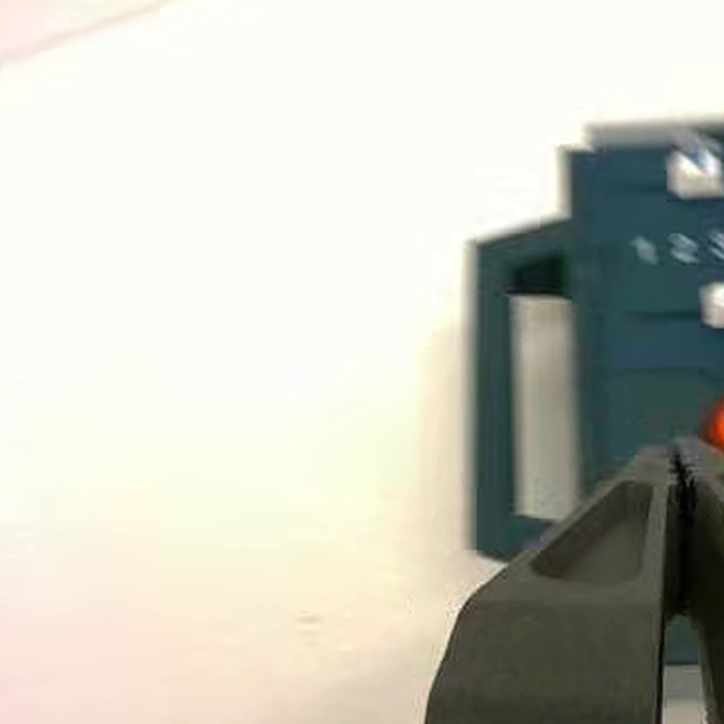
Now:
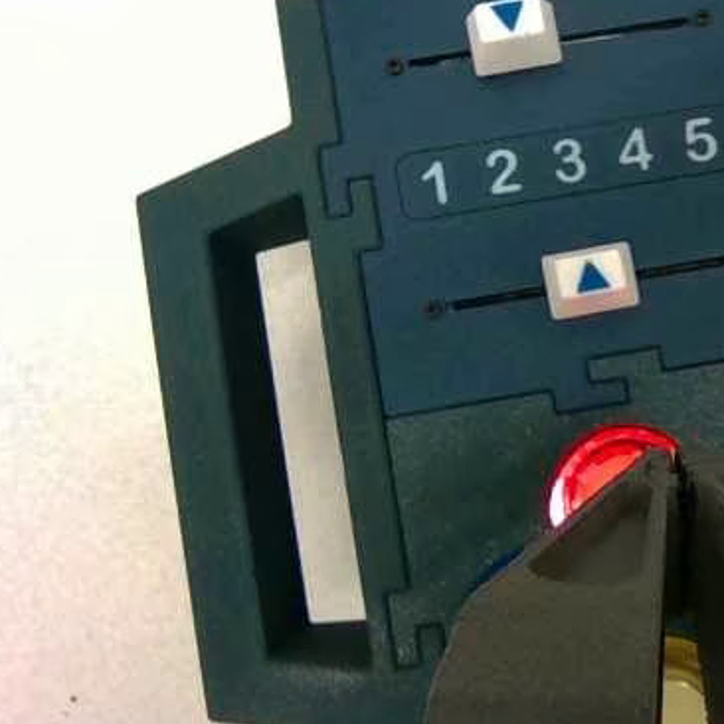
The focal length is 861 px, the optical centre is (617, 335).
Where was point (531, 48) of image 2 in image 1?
[707, 186]
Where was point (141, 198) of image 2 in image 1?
[468, 242]
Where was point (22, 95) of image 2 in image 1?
[352, 217]
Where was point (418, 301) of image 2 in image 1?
[627, 312]
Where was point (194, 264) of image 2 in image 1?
[496, 280]
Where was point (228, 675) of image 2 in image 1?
[487, 524]
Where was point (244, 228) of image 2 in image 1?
[525, 270]
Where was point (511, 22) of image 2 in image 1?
[698, 165]
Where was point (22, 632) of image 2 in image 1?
[278, 566]
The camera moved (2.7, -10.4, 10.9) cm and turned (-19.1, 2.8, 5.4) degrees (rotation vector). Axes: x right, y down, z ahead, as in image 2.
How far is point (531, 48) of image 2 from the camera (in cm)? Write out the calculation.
Same point in image 1: (707, 186)
Lens distortion: small
Without the rotation = (707, 186) rotated by (19.1, -2.8, -5.4) degrees = (642, -146)
Shift in y = -146 − 48 = -194 px
Pixels from centre = -146 − 335 = -481 px
Depth = (focal length × move down − pixels from centre × move ahead) ÷ shift = (861 × (-10.4) − (-481) × 10.9) ÷ (-194) = (-8954.4 − (-5242.9)) ÷ (-194) = -3711.5 ÷ (-194) = 19.1 cm
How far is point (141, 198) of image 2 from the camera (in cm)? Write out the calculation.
Same point in image 1: (468, 242)
Lens distortion: small
Without the rotation = (468, 242) rotated by (19.1, -2.8, -5.4) degrees = (384, -55)
Shift in y = -55 − 198 = -253 px
Pixels from centre = -55 − 335 = -390 px
Depth = (focal length × move down − pixels from centre × move ahead) ÷ shift = (861 × (-10.4) − (-390) × 10.9) ÷ (-253) = (-8954.4 − (-4251)) ÷ (-253) = -4703.4 ÷ (-253) = 18.6 cm
